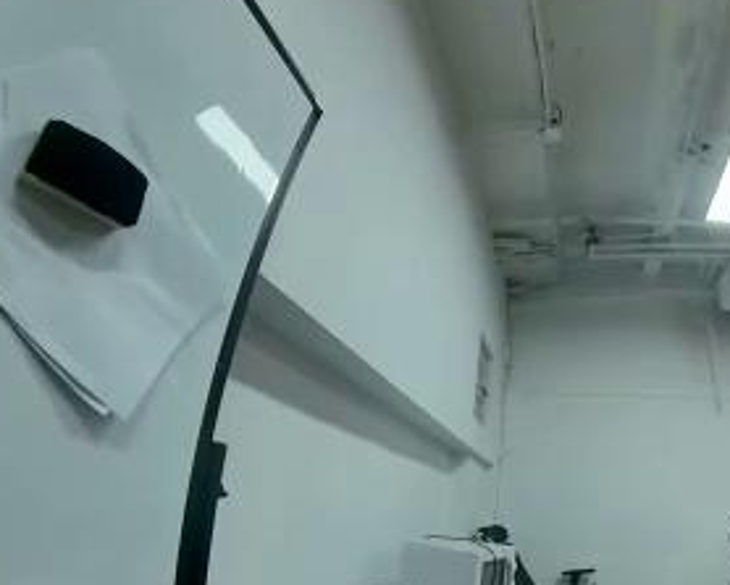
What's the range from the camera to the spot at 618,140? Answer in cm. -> I'd say 222.7cm.
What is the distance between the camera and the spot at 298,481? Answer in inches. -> 41.1in from the camera.
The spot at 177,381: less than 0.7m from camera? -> yes
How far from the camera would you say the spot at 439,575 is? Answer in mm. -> About 1064mm from the camera.
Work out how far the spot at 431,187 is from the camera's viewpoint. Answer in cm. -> The spot at 431,187 sits about 177.5cm away.
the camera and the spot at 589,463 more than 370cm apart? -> no
